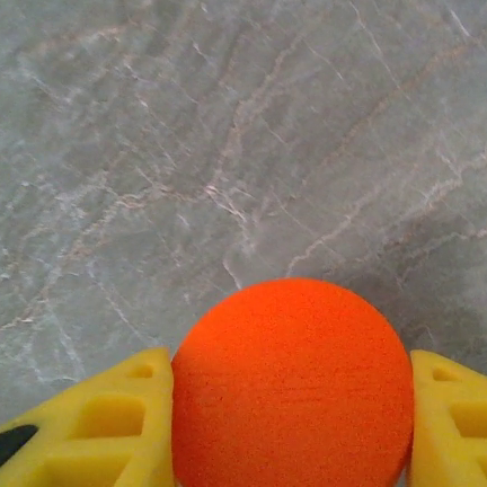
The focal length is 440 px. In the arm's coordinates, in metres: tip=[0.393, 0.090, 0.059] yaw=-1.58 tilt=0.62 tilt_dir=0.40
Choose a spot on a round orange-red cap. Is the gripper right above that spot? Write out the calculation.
Round orange-red cap: at (292, 391)
Where the gripper would land: (302, 378)
Offset right in the image ≈ 0.004 m
Offset up in the image ≈ 0.003 m
Image right, in the arm's axes = (cos(yaw), sin(yaw)) = (cos(-1.58), sin(-1.58)) = (-0.009, -1.000)
Image up, in the arm's axes = (-sin(yaw), cos(yaw)) = (1.000, -0.009)
Move = offset right × image right + offset up × image up = 0.004 × (-0.009, -1.000) + 0.003 × (1.000, -0.009) = (0.003, -0.004) m
Goal = tip + move = (0.393, 0.090) + (0.003, -0.004) = (0.396, 0.086) m
Length of the move = √(0.003² + (-0.004)²) = 0.005 m
Lined up (within 0.02 m)? 0.005 < 0.02, so yes
